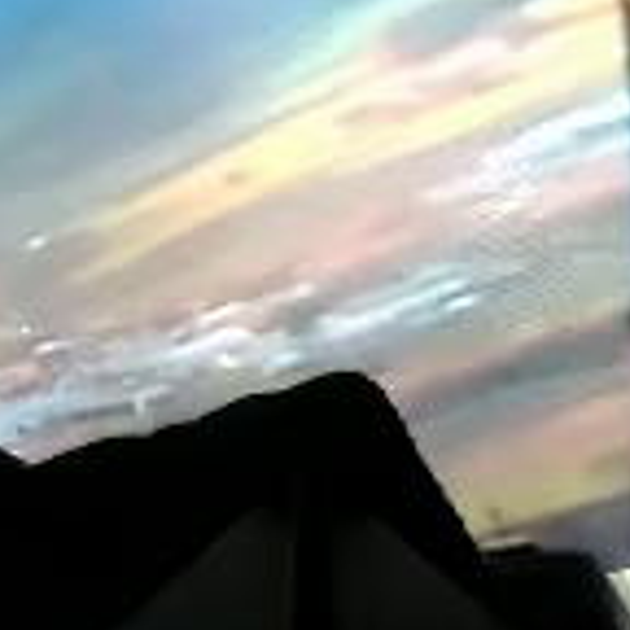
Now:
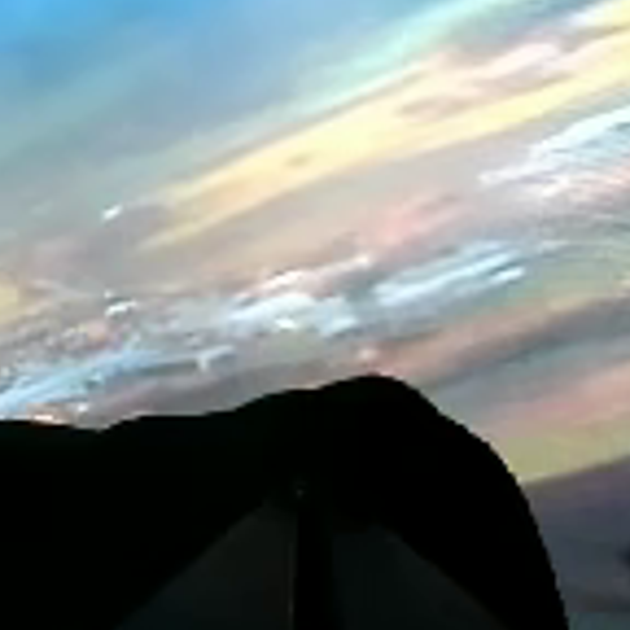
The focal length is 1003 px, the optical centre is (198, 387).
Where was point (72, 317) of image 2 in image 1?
[0, 358]
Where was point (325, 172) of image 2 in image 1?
[261, 193]
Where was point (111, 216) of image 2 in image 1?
[37, 246]
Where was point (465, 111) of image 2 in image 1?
[410, 120]
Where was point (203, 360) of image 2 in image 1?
[140, 402]
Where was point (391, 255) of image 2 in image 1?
[335, 284]
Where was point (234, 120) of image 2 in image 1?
[161, 138]
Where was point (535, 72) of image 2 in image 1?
[484, 74]
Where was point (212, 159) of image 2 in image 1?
[140, 182]
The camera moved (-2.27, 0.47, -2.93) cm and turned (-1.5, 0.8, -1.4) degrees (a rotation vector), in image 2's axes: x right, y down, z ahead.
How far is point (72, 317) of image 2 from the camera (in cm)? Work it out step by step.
Match in image 1: (0, 358)
Lens distortion: small
Without the rotation = (0, 358) rotated by (1.5, -0.8, 1.4) degrees = (-14, 327)
Shift in x = -14 − 72 = -86 px
Pixels from centre = -14 − 198 = -212 px
Depth = (focal length × move right − pixels from centre × move ahead) / shift = (1003 × (-2.27) − (-212) × (-2.93)) / (-86) = (-2276.81 − 621.16) / (-86) = -2897.97 / (-86) = 33.7 cm
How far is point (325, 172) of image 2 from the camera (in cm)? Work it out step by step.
Match in image 1: (261, 193)
Lens distortion: small
Without the rotation = (261, 193) rotated by (1.5, -0.8, 1.4) degrees = (252, 167)
Shift in x = 252 − 325 = -73 px
Pixels from centre = 252 − 198 = 54 px
Depth = (focal length × move right − pixels from centre × move ahead) / shift = (1003 × (-2.27) − 54 × (-2.93)) / (-73) = (-2276.81 − (-158.22)) / (-73) = -2118.59 / (-73) = 29.0 cm
